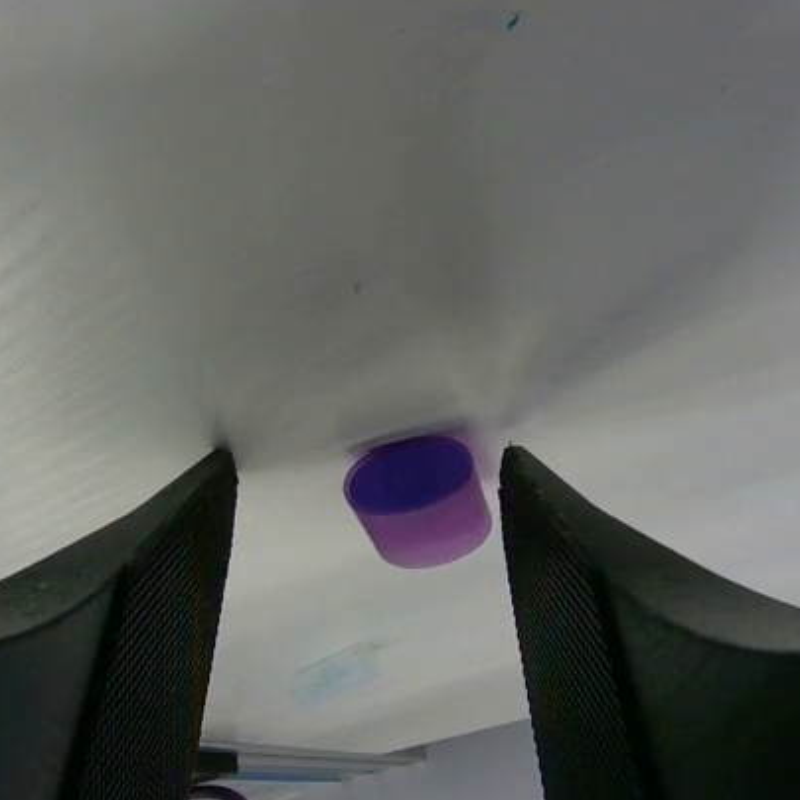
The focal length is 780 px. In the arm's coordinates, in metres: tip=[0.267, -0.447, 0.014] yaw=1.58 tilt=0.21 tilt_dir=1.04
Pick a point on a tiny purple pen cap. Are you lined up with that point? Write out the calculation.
Tiny purple pen cap: pixel (417, 496)
Spot straight below the gripper: (360, 457)
Error right in the image ≈ 0.009 m
Error up in the image ≈ -0.001 m
Image right, in the arm's axes = (cos(yaw), sin(yaw)) = (cos(1.58), sin(1.58)) = (-0.009, 1.000)
Image up, in the arm's axes = (-sin(yaw), cos(yaw)) = (-1.000, -0.009)
Move = error right × image right + error up × image up = 0.009 × (-0.009, 1.000) + (-0.001) × (-1.000, -0.009) = (0.001, 0.009) m
New position = tip + move = (0.267, -0.447) + (0.001, 0.009) = (0.268, -0.438) m
Length of the move = √(0.001² + 0.009²) = 0.009 m
Lined up (within 0.02 m)? 0.009 < 0.02, so yes
